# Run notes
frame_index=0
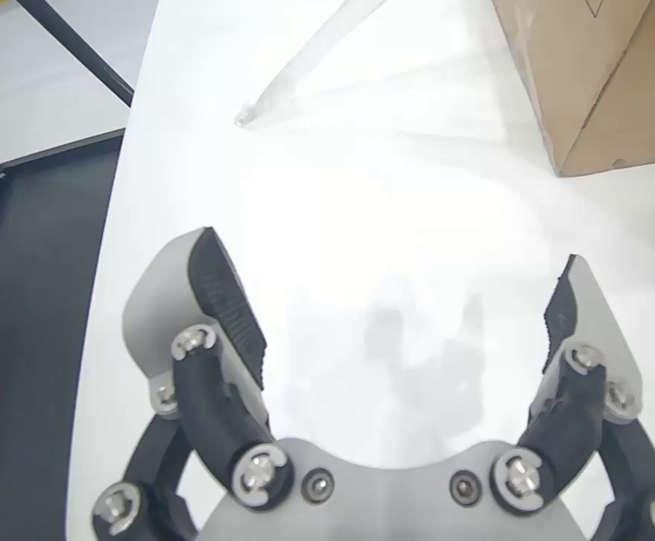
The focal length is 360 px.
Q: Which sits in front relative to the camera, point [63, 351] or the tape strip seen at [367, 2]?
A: tape strip seen at [367, 2]
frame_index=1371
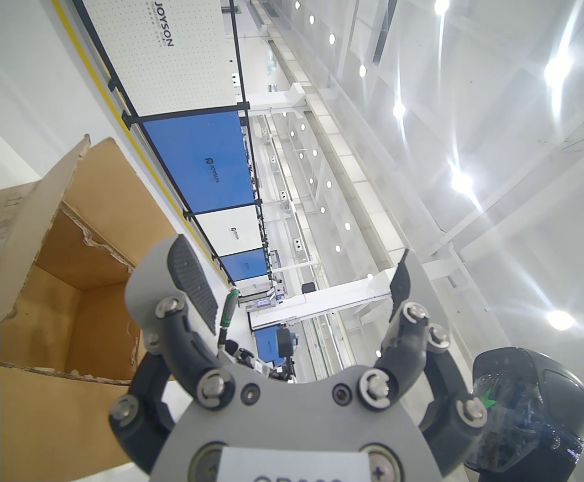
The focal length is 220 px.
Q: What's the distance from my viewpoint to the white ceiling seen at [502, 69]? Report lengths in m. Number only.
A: 3.206
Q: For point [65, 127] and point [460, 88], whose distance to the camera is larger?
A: point [460, 88]
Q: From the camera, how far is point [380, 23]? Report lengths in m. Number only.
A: 4.998
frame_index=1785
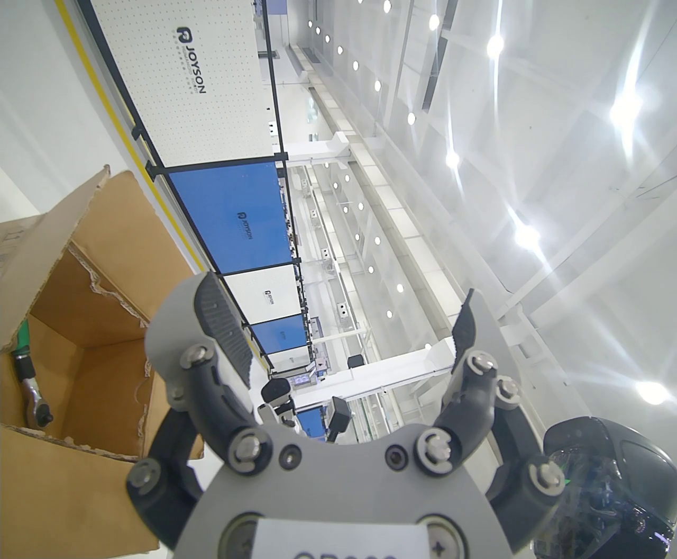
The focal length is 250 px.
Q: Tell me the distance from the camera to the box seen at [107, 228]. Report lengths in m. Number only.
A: 0.353
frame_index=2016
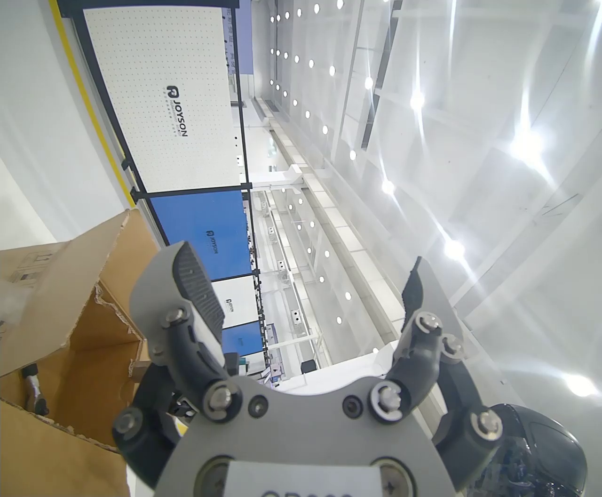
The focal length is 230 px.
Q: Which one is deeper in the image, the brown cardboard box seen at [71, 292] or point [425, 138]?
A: point [425, 138]
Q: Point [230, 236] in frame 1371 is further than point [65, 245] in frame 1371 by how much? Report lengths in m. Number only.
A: 3.523
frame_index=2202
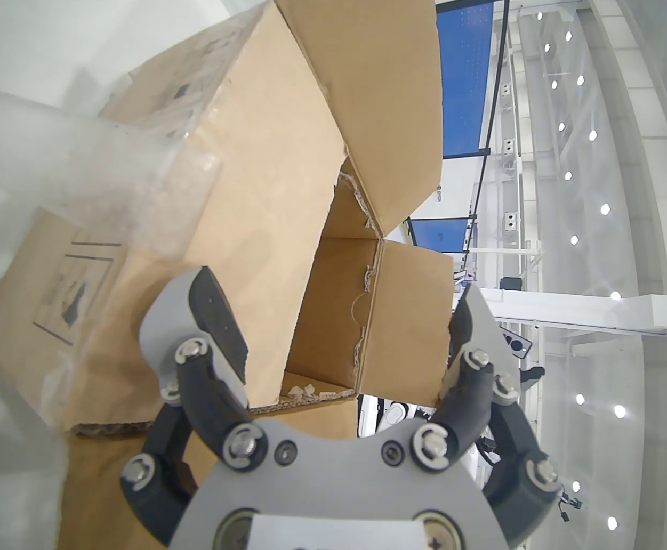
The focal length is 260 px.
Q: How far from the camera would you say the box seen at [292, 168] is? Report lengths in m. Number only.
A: 0.171
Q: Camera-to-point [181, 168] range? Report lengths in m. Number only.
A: 0.105
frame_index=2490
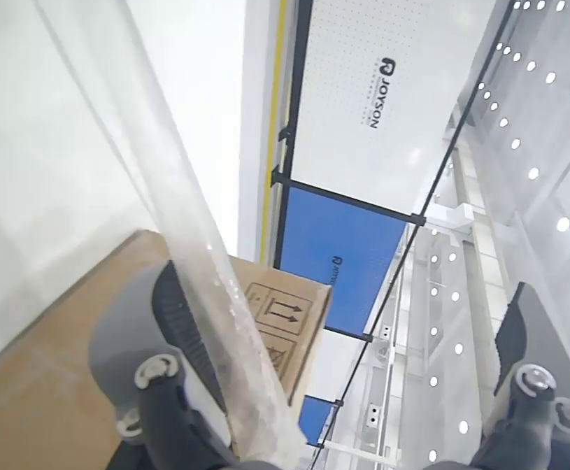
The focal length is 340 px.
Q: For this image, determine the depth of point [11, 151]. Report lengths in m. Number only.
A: 0.188
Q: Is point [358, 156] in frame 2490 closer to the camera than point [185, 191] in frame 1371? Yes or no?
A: Yes.
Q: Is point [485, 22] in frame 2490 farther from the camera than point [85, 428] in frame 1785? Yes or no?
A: Yes.
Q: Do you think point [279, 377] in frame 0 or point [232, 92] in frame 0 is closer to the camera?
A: point [279, 377] in frame 0
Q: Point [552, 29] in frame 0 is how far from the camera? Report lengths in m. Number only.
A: 0.184
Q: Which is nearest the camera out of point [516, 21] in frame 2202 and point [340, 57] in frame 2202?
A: point [340, 57] in frame 2202
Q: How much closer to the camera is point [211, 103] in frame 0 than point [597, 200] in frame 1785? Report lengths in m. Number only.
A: 3.102
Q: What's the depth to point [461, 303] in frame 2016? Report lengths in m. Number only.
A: 5.167
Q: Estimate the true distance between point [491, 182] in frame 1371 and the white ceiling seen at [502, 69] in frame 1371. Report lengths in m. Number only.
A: 1.924
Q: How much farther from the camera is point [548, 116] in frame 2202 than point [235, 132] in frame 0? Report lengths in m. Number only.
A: 4.905
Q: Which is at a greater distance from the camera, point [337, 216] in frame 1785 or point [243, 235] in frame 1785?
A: point [337, 216] in frame 1785
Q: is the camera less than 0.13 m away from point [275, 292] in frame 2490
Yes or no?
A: No.
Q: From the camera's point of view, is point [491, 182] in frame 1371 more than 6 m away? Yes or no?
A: No.
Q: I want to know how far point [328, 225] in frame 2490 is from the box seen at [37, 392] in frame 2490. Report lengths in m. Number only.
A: 2.500
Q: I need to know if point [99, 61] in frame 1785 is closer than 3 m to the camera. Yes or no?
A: Yes.
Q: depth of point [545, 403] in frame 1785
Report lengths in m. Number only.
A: 4.974
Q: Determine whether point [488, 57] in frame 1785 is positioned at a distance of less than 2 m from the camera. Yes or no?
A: No.
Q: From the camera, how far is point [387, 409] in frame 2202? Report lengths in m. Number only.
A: 2.243
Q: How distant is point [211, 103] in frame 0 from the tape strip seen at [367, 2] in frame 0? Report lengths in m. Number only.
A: 0.187
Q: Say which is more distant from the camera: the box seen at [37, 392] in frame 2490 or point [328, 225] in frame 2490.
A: point [328, 225] in frame 2490
